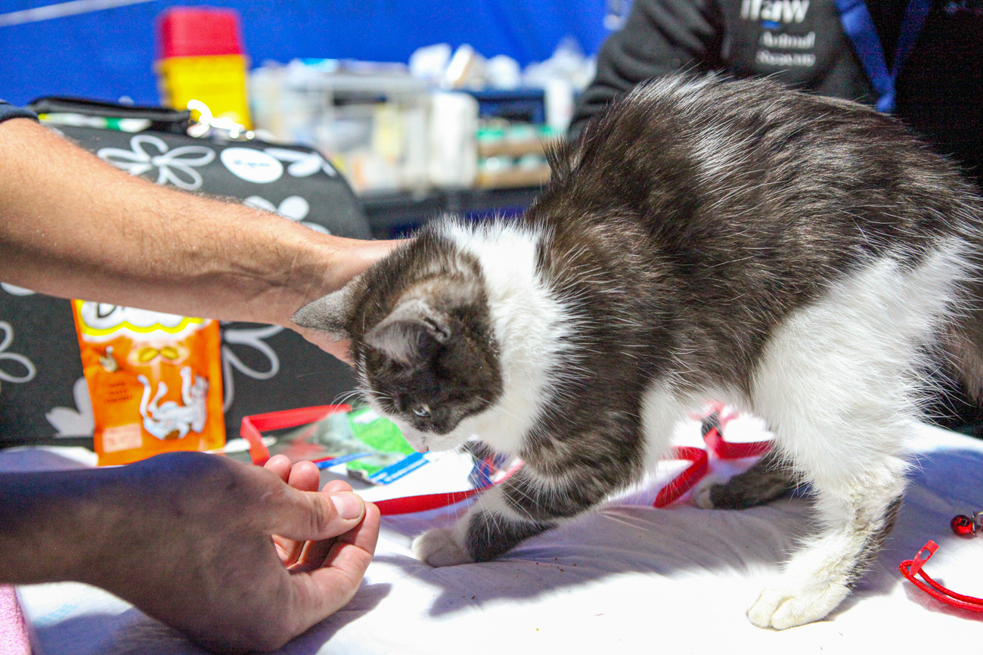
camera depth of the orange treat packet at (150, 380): 0.587 m.
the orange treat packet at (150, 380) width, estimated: 0.105 m.
